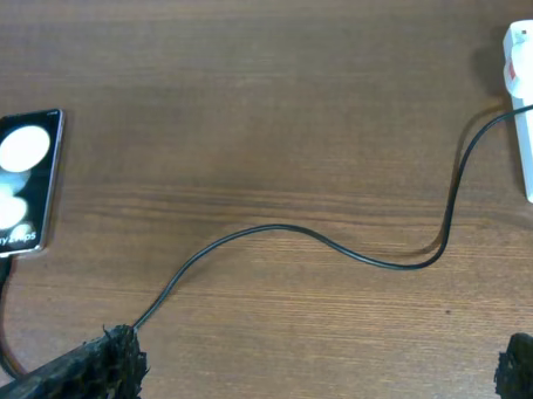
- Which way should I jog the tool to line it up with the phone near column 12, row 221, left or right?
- Left.
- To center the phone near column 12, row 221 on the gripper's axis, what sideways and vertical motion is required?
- 31.0 centimeters to the left, then 9.4 centimeters down.
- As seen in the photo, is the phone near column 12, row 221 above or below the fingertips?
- Above.
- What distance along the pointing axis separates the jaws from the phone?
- 25.9 centimeters.
